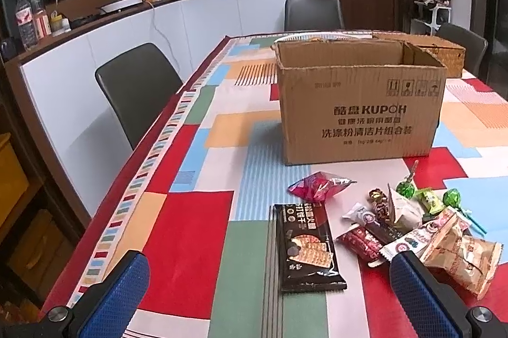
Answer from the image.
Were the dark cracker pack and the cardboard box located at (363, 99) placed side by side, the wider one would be the cardboard box.
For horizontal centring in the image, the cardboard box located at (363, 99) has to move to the left.
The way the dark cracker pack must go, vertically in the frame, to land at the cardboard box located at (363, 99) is up.
